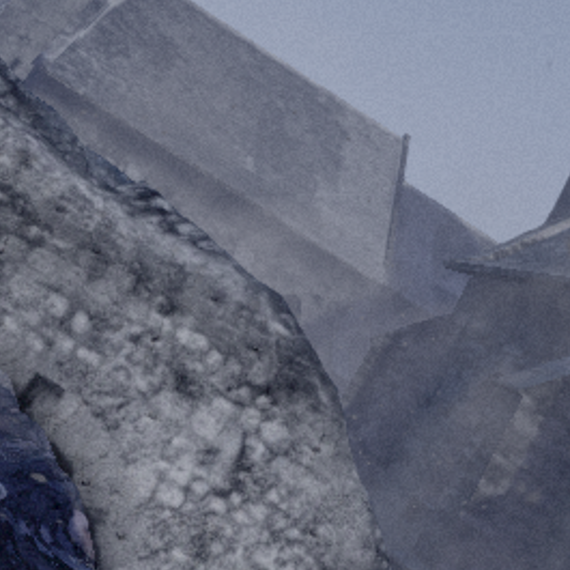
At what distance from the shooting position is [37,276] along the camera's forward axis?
3320 mm

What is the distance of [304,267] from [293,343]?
1958 centimetres

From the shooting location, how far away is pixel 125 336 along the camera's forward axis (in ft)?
11.2

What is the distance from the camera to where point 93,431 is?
3.38 metres

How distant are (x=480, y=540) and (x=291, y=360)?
8107 mm

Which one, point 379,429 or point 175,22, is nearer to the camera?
point 379,429

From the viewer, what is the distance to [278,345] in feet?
11.8

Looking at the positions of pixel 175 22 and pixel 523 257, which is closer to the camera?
pixel 523 257

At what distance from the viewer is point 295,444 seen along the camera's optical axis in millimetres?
3609

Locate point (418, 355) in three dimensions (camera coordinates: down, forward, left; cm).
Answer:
(132, 1540, -270)

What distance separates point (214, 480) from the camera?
3.53m

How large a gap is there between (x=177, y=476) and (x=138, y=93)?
19980mm

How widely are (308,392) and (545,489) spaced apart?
27.6 ft

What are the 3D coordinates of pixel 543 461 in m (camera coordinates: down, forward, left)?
(2.32, 10.92, -3.55)

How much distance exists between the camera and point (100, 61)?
21.3m

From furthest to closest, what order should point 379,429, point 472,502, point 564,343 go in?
point 379,429
point 564,343
point 472,502

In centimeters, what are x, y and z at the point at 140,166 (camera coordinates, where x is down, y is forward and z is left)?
(-377, 2126, 460)

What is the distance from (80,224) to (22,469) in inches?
290

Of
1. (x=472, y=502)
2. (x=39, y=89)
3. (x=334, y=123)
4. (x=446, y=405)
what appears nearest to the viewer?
(x=472, y=502)

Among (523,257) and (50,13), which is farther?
(50,13)

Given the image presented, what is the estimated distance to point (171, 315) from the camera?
346cm

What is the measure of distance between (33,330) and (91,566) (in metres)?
6.75

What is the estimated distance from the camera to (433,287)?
25.6 metres
